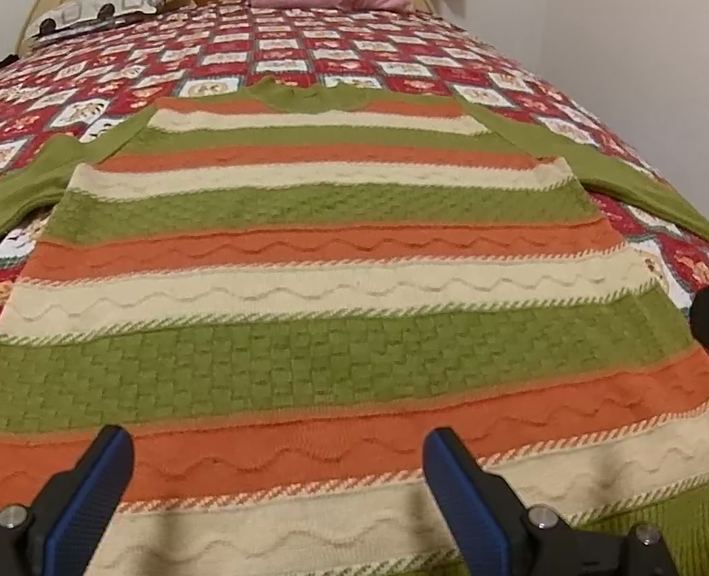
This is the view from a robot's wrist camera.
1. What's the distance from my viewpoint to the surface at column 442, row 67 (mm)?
637
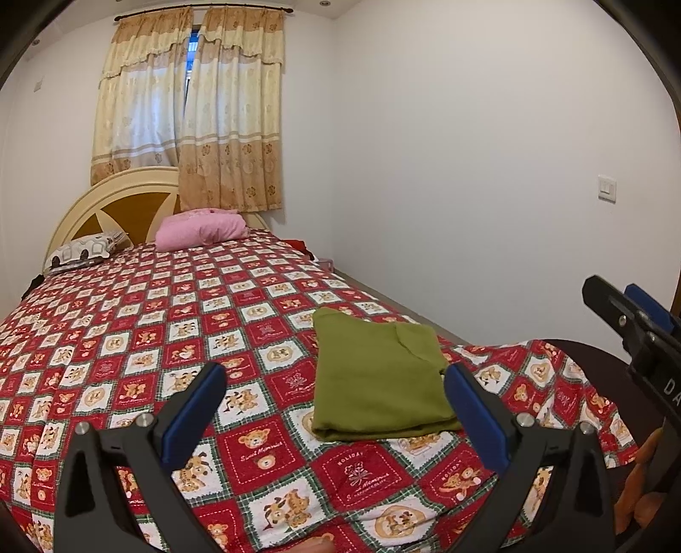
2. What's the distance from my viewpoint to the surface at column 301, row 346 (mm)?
481
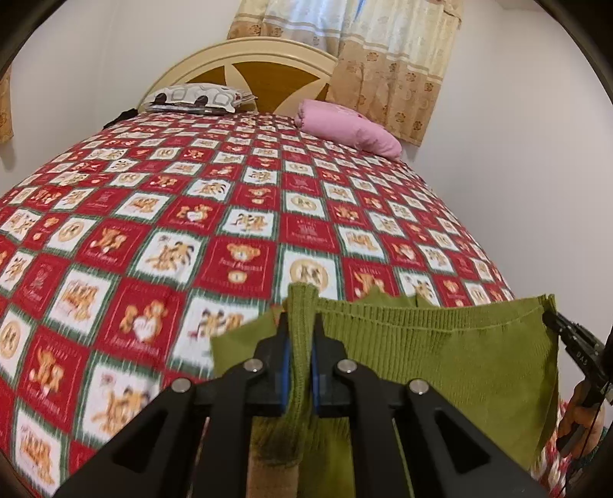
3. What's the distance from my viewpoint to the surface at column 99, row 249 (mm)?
224
